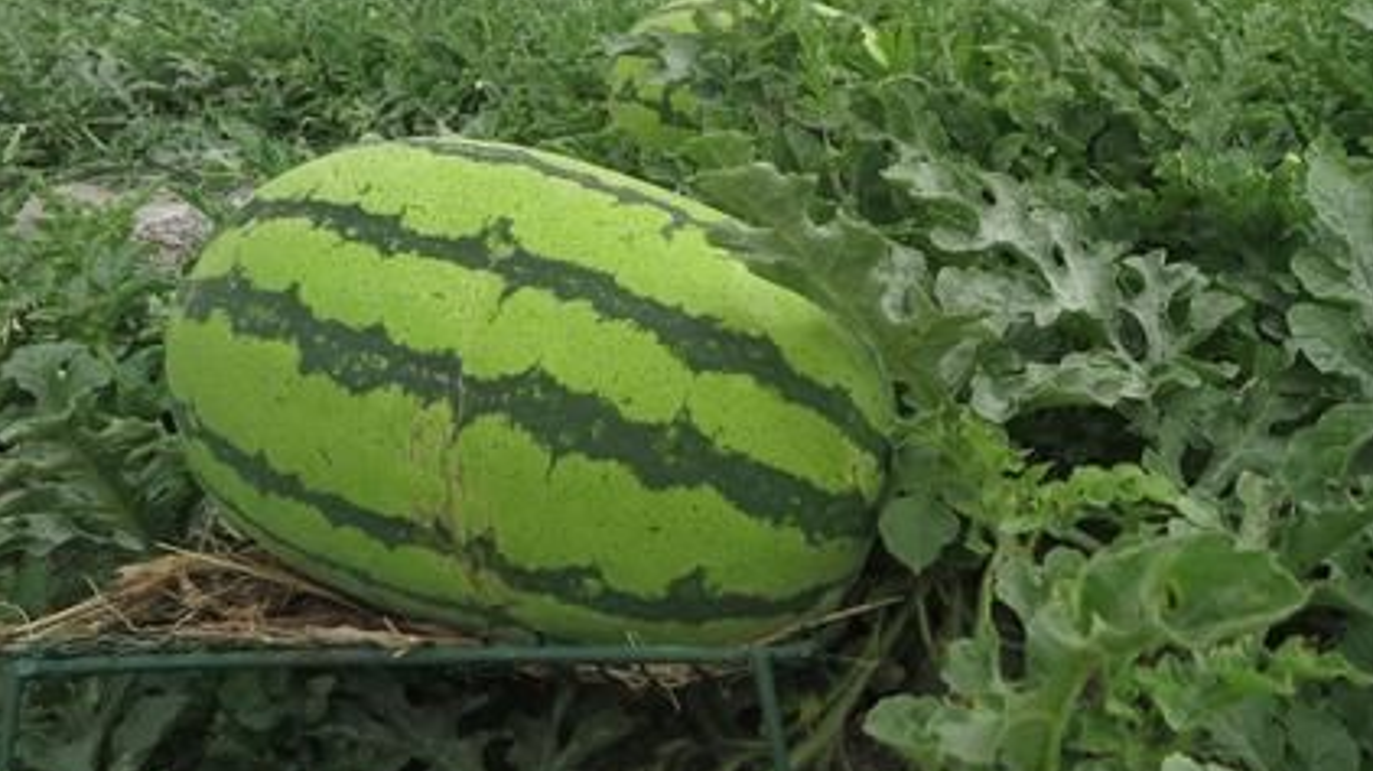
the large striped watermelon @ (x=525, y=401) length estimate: 381mm.
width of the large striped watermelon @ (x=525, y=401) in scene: 250mm.
